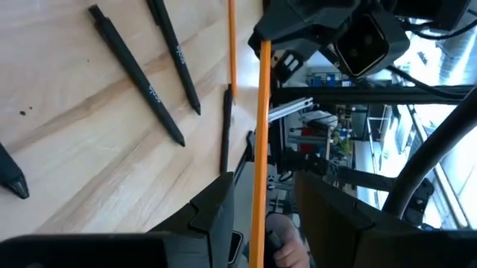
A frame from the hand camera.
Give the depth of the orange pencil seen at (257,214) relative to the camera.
138 mm.
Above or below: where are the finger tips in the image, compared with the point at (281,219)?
Above.
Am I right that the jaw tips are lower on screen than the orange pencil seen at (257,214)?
No.
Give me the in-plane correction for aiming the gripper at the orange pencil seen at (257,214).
0 mm to the left; 34 mm down.
